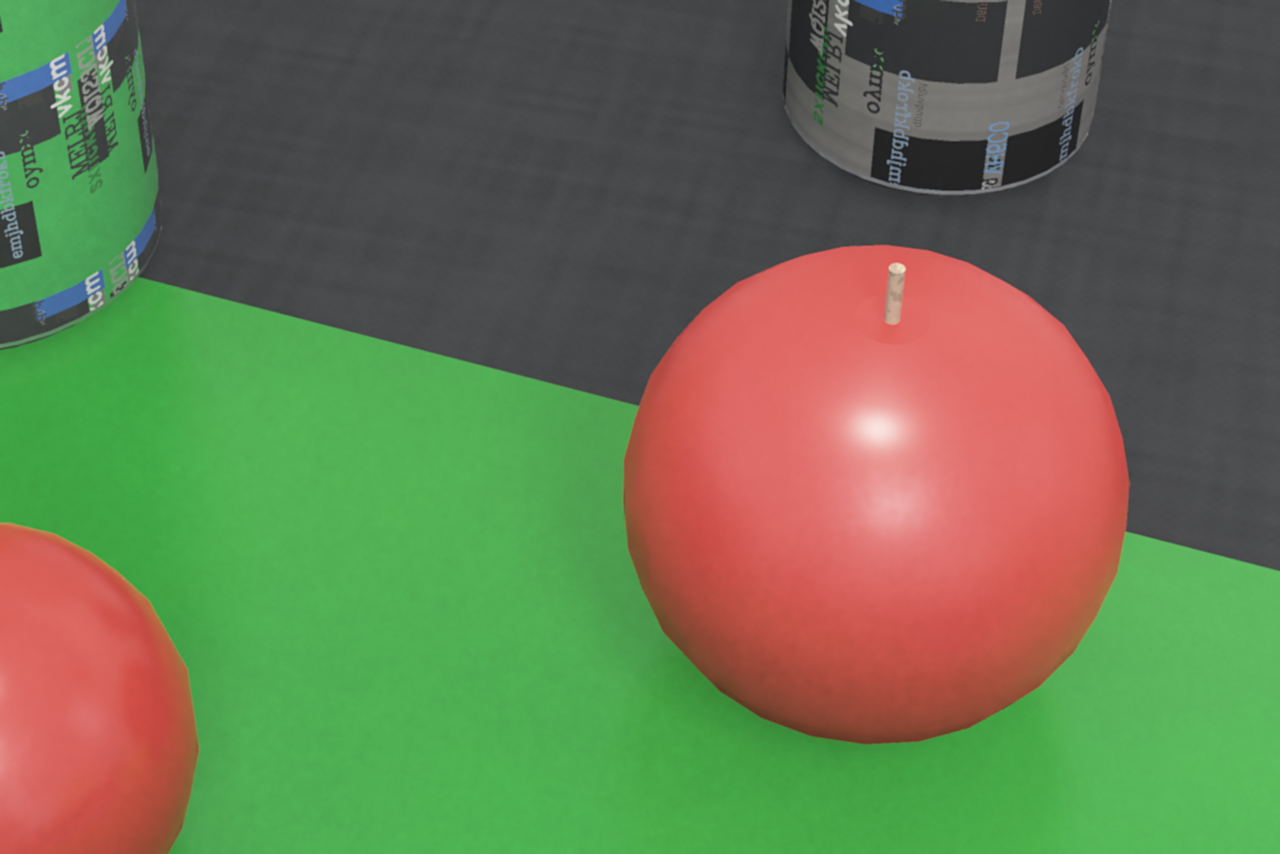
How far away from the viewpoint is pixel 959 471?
41.1 centimetres

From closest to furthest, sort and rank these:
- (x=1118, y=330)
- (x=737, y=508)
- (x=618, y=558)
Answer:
(x=737, y=508), (x=618, y=558), (x=1118, y=330)

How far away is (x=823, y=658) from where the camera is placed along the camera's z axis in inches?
16.48

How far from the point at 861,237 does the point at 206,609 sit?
16.0 cm

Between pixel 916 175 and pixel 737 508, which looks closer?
pixel 737 508

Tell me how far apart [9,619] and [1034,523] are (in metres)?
0.152

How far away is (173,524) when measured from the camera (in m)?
0.495

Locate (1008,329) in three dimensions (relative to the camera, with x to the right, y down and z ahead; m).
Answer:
(0.057, -0.015, 0.427)

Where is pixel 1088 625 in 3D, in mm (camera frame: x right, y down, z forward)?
(71, 32, 437)

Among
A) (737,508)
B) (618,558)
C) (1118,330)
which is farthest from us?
(1118,330)

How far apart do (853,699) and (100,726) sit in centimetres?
11.4

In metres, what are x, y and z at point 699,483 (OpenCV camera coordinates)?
(0.009, 0.009, 0.422)

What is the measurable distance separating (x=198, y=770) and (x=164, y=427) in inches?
3.29

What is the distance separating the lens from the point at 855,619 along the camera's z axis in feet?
1.358

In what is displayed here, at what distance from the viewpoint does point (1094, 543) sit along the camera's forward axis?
1.396 feet

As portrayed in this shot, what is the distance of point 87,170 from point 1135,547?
20.4 cm

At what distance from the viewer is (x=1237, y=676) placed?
0.473m

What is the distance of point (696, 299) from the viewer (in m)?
0.544

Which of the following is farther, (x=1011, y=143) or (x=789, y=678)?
(x=1011, y=143)

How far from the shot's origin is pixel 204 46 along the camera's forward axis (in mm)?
602

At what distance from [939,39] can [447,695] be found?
0.167m

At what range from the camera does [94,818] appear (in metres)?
0.392
